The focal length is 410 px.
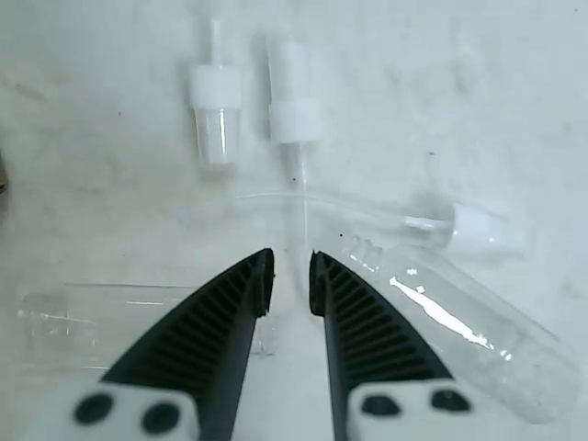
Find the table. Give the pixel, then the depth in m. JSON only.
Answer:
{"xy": [110, 211], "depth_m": 0.193}

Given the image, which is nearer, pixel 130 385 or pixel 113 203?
pixel 130 385

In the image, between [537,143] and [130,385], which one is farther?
[537,143]

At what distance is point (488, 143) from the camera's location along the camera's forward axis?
18.1cm

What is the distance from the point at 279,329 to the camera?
8.13 inches

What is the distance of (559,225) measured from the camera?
0.189m

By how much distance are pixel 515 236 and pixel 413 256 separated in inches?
1.85

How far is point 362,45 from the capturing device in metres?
0.172

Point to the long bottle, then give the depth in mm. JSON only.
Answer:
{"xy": [469, 322], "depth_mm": 200}

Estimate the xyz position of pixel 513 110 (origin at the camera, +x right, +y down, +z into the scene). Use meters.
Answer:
(0.090, -0.047, 0.177)

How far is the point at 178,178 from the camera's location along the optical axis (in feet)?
0.617

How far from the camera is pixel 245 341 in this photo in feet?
0.377

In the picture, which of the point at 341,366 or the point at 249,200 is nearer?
the point at 341,366

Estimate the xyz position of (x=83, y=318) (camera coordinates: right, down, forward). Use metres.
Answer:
(-0.109, 0.049, 0.208)

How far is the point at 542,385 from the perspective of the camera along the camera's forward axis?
208 millimetres

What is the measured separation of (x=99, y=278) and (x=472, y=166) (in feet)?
0.598

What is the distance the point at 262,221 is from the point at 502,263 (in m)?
0.113

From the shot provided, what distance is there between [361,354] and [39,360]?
199 millimetres

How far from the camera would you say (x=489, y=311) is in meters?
0.199
